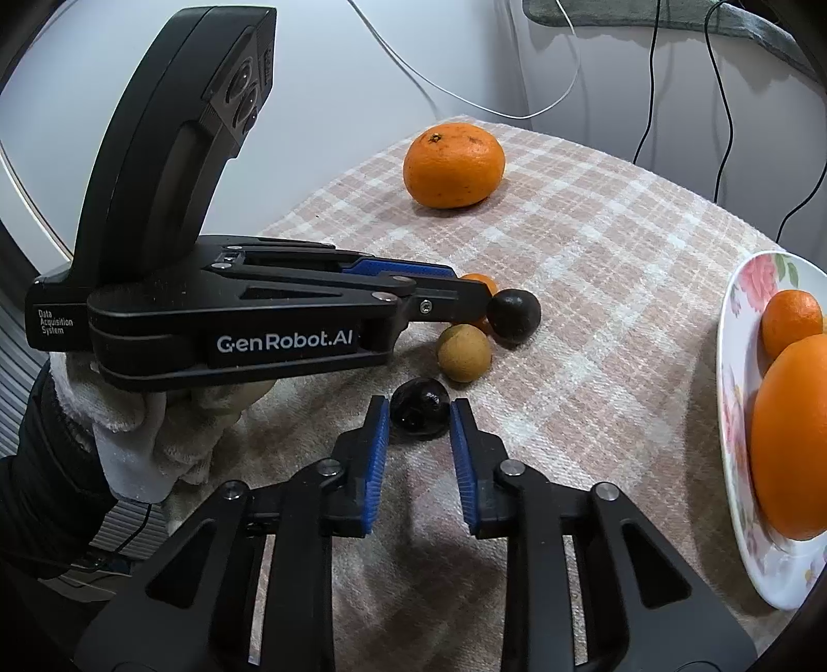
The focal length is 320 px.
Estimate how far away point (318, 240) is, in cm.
24.2
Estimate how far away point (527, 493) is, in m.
0.067
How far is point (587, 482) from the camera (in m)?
0.099
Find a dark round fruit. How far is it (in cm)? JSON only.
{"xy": [419, 409], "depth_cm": 11.9}
